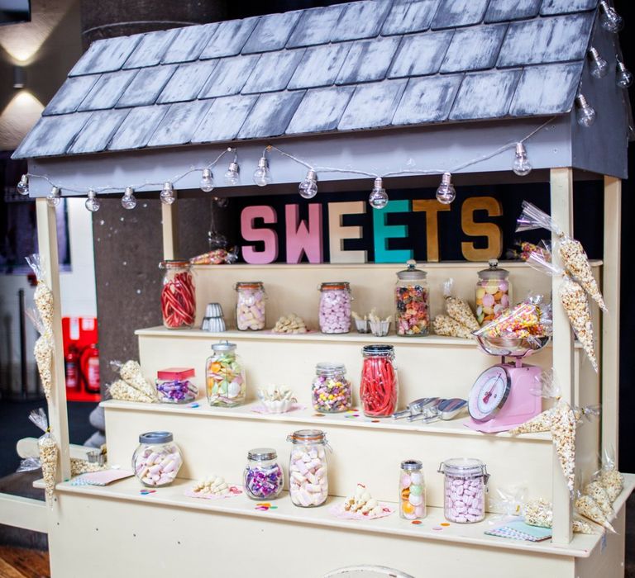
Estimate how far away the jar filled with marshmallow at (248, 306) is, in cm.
349.2
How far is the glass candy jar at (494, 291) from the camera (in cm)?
302.1
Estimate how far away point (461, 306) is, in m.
3.104
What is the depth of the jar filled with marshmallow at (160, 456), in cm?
332.8
